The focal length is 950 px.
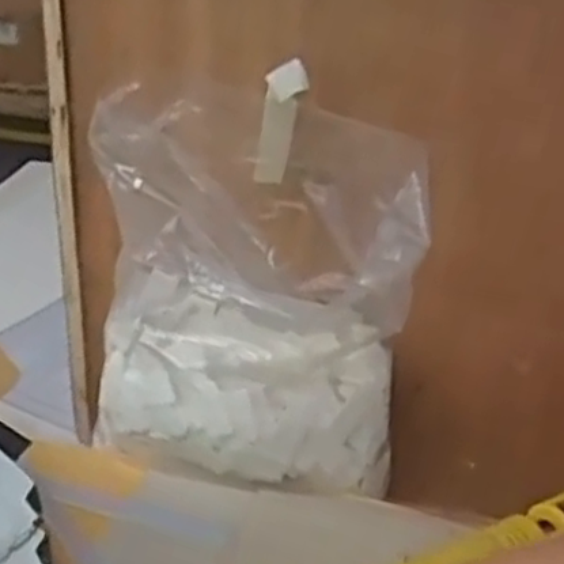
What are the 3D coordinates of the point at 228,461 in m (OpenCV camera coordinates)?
(-0.032, 0.109, 0.575)

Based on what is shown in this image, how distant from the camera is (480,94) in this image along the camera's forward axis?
23.35 inches

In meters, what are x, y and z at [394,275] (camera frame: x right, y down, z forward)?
(0.061, -0.004, 0.514)

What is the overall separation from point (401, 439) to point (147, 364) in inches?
7.74

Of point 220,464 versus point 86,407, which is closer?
point 220,464

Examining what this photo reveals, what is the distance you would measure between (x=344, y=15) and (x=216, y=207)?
137 millimetres

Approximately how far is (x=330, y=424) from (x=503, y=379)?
133mm

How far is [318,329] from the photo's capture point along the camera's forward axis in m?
0.638

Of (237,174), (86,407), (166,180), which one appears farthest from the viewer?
(86,407)

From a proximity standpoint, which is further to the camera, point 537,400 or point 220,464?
point 537,400

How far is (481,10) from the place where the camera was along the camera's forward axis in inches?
21.48

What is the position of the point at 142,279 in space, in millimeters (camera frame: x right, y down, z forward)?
(-84, -2, 571)

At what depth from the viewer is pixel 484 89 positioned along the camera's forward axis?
58.9cm

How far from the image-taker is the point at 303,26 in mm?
561

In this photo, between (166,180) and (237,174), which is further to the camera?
(237,174)

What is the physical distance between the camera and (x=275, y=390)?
56.1cm

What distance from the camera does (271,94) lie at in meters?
0.530

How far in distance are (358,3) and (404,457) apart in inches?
12.23

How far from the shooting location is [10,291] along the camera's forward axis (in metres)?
0.978

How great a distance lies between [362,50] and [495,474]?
12.06 inches

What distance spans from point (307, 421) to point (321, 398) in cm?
1.6

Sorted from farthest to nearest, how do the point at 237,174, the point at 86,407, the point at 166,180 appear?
the point at 86,407
the point at 237,174
the point at 166,180

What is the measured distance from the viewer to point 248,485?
23.14 inches
